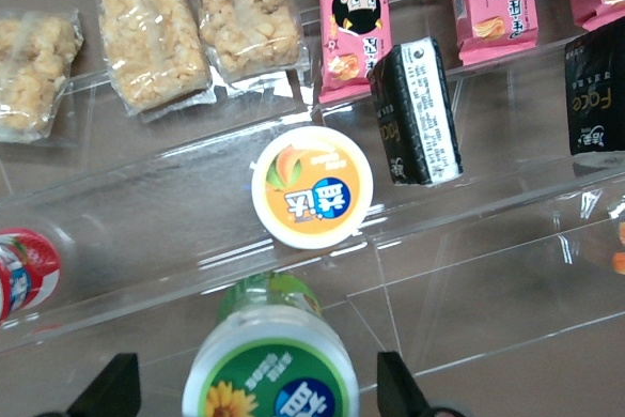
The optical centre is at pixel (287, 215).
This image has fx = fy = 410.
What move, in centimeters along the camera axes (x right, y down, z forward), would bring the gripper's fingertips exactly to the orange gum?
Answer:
(2.1, -6.5, 2.7)
